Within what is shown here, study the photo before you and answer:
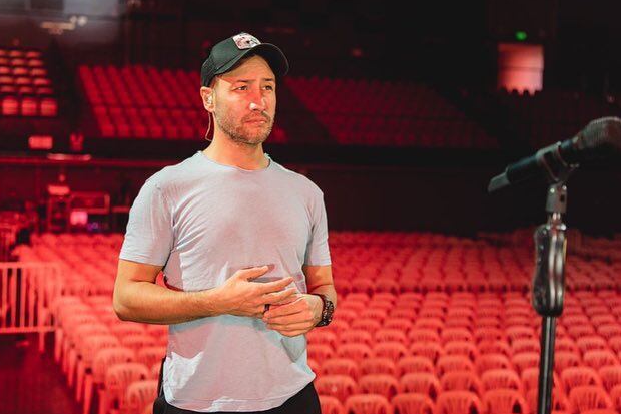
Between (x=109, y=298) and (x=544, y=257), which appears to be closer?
(x=544, y=257)

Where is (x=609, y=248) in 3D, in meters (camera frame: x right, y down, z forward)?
(6.05, 0.83, 17.69)

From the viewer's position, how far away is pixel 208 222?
1731mm

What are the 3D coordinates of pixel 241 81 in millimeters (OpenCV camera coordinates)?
(-145, -264, 1784)

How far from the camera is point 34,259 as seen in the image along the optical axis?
40.7ft

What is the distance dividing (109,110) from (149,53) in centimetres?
409

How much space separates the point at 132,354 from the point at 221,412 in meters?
5.82

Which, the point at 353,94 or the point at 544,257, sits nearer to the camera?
the point at 544,257

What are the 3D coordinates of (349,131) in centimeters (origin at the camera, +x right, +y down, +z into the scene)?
(90, -178, 2021)

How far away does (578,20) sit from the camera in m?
24.5

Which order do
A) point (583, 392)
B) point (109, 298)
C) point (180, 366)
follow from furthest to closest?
point (109, 298), point (583, 392), point (180, 366)

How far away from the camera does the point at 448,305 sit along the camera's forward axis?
10.6 metres

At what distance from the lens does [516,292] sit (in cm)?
1310

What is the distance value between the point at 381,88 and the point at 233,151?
21.6m

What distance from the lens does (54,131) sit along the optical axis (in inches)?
761

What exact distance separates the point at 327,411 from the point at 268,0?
18909 mm

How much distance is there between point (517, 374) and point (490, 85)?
686 inches

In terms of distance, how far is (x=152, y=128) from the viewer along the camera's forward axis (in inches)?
747

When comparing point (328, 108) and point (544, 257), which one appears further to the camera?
point (328, 108)

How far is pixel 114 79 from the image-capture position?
811 inches

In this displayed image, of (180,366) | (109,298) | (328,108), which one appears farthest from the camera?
(328,108)

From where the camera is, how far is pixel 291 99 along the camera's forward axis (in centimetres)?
2185

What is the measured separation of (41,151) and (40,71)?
180 inches
